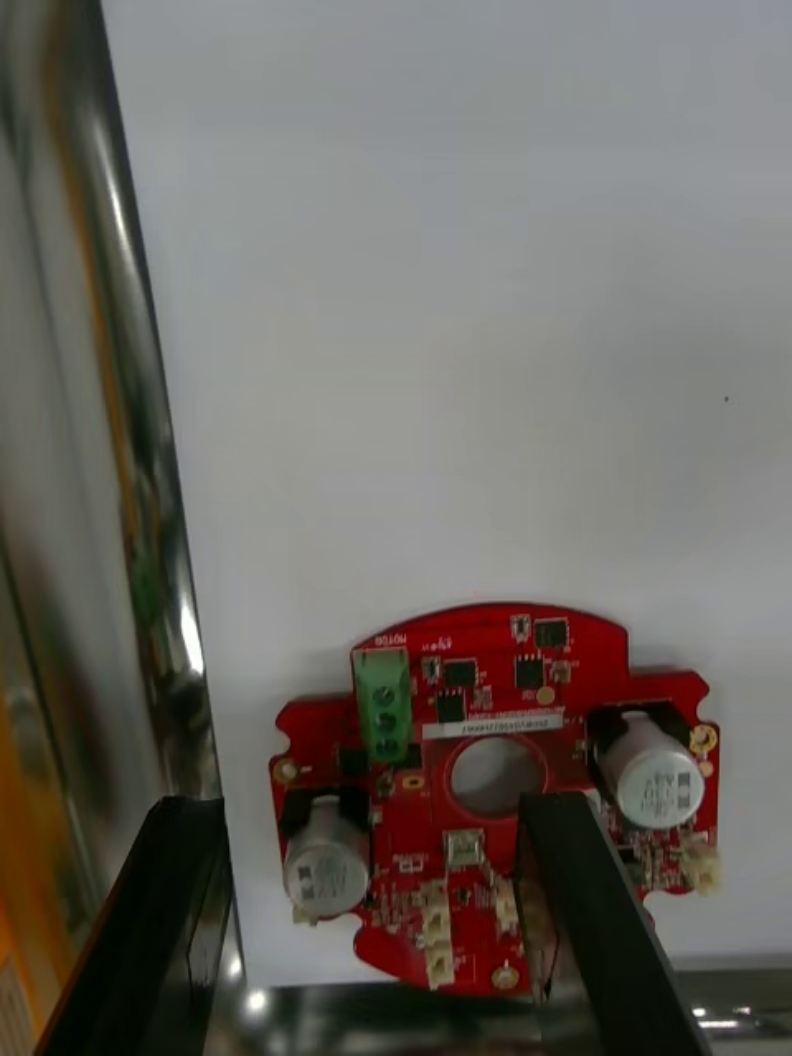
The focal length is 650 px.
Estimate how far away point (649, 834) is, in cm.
13.3
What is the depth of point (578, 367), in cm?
10.9
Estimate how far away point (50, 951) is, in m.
0.156
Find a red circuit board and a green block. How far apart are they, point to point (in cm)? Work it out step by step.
Red circuit board: pixel (411, 815), depth ≈ 13.3 cm
Green block: pixel (380, 683), depth ≈ 11.6 cm
Gap across the image ≈ 3.2 cm
Depth gap = 13.3 − 11.6 = 1.7 cm
Total distance = √(gap across the image² + depth gap²) = √(3.2² + 1.7²) = 3.6 cm
